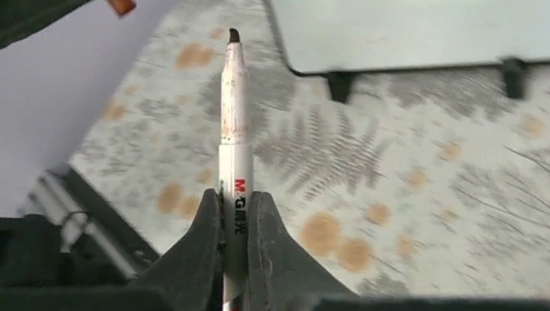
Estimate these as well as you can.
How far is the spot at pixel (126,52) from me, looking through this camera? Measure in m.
0.827 m.
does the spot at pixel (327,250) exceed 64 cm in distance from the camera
Nope
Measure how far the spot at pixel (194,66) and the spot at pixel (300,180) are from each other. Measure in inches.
Roughly 10.8 in in a straight line.
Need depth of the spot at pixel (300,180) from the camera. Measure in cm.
It's about 49.7 cm away.
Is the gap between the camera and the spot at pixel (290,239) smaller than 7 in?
Yep
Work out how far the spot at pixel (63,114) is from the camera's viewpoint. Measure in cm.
79.2 cm, roughly.
